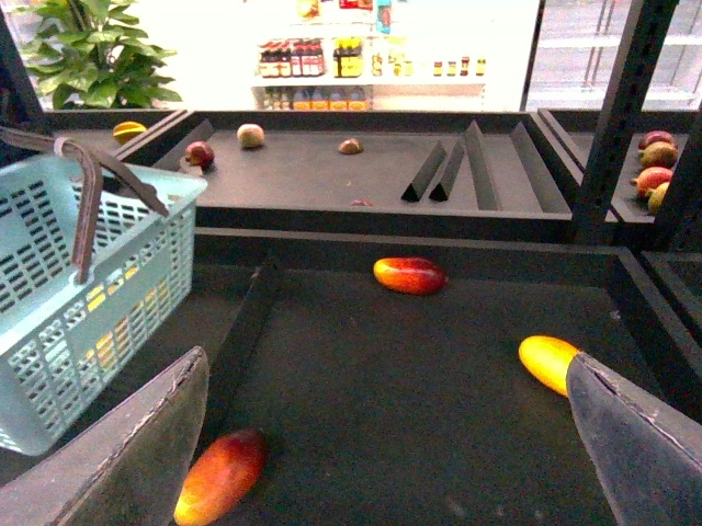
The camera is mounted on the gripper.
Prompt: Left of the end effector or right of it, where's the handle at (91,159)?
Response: Left.

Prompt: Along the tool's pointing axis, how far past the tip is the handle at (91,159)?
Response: 13.0 in.

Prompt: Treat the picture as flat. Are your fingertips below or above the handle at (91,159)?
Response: Below.

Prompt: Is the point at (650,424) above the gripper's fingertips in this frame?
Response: No.

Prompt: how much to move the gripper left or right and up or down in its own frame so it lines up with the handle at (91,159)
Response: 10.1 in to the left; 1.8 in down.

